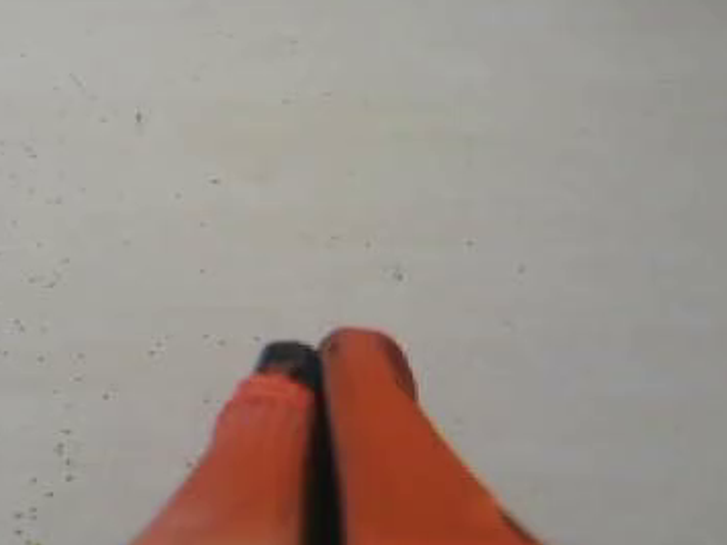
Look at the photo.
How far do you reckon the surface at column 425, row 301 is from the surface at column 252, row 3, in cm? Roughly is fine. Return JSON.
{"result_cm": 30}
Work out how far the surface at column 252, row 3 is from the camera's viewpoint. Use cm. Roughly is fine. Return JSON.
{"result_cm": 63}
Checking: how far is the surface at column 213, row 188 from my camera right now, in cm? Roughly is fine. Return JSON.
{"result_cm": 47}
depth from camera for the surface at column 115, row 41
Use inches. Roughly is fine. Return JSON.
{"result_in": 23}
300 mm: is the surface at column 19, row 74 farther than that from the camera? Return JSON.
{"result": true}
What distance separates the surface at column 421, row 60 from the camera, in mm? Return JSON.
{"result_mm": 574}
